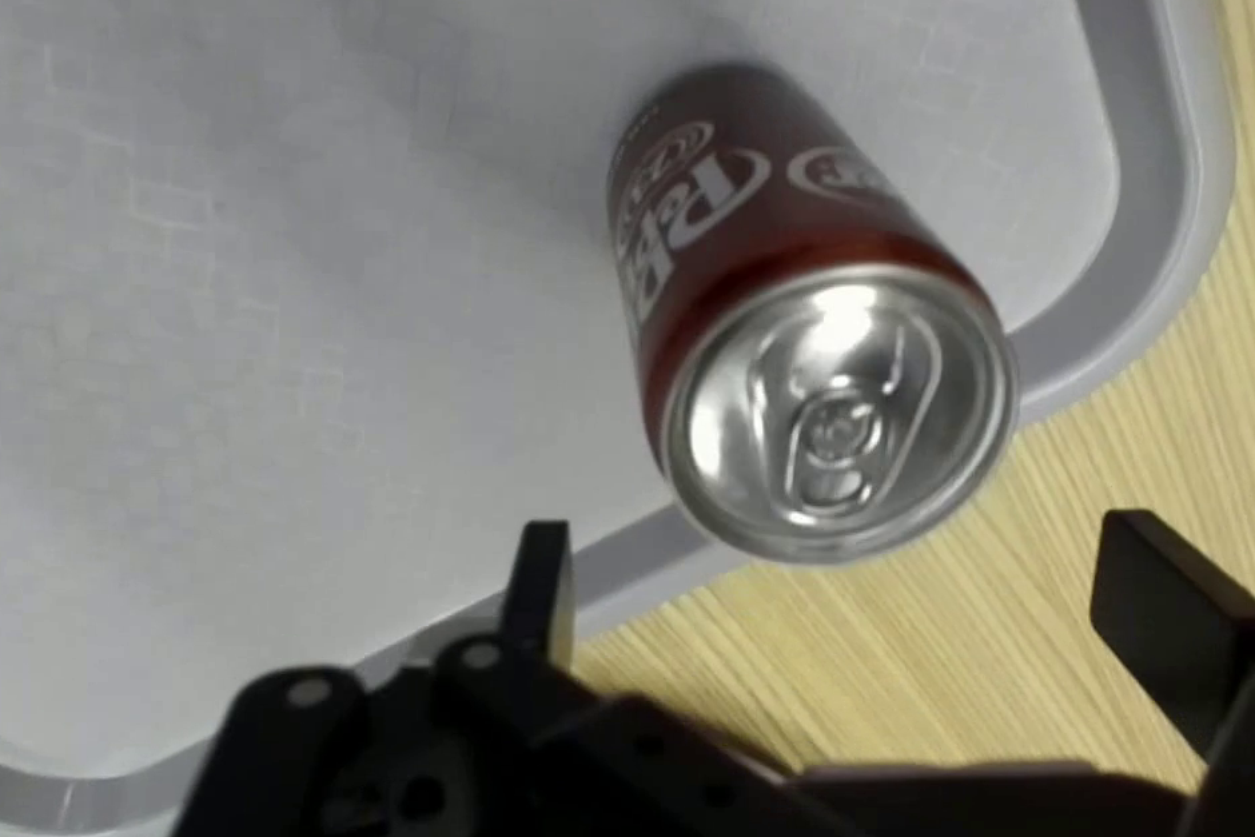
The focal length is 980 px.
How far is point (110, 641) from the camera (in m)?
0.292
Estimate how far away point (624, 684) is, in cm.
32.9
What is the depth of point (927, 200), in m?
0.241
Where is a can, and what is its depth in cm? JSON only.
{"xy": [829, 383], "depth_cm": 14.1}
